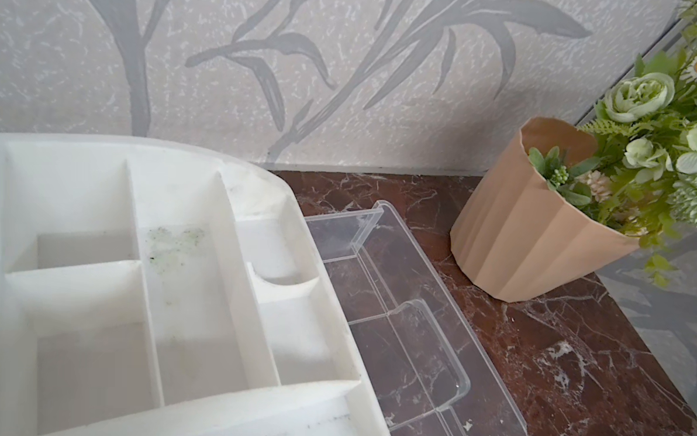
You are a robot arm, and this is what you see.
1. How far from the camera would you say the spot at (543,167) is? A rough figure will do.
54 centimetres
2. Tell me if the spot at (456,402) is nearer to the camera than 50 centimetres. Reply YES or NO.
YES
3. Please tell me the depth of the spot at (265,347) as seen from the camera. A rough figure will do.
18 centimetres
